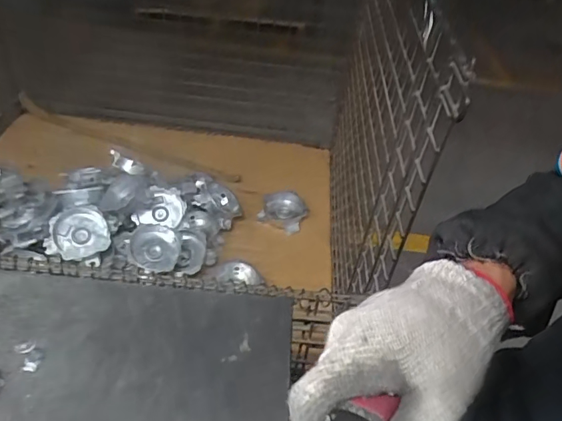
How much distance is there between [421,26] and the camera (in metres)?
0.727

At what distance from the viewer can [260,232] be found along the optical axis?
4.428 ft

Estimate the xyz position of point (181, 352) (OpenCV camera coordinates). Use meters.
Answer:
(-0.076, 0.109, 0.356)

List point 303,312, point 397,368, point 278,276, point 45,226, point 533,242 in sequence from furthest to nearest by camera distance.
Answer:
point 278,276, point 45,226, point 303,312, point 533,242, point 397,368

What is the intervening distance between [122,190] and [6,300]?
2.993 ft

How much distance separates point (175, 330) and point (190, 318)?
0.016 metres

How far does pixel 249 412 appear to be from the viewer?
12.89 inches

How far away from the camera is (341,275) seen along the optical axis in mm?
1165

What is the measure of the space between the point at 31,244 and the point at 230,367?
94.6 cm

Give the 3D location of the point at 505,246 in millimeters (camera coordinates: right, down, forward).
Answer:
(152, 24, 315)

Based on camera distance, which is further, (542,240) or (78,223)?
(78,223)

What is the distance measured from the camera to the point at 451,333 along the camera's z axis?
0.255m

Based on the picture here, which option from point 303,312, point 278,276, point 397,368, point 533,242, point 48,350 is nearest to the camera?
point 397,368

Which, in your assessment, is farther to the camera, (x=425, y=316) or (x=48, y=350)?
(x=48, y=350)

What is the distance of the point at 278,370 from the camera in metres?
0.352

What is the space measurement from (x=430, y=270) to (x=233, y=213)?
3.414 ft

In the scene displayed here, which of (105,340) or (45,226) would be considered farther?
(45,226)

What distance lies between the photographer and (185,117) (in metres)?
1.747

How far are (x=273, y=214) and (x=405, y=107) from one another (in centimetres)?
70.7

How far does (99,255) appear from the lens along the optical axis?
44.48 inches

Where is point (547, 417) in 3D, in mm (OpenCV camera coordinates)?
(151, 117, 262)

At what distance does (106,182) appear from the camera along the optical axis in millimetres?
1264

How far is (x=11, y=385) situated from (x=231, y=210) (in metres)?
1.015
